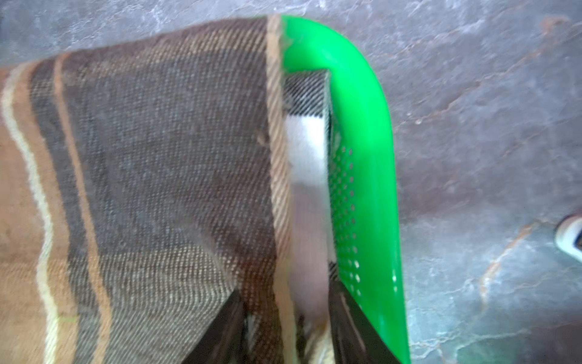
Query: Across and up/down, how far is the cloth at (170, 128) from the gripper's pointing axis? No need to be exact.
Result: It's 5 cm to the left and 7 cm up.
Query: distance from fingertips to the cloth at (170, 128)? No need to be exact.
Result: Close to 9 cm.
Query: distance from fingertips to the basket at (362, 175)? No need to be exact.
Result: Close to 7 cm.
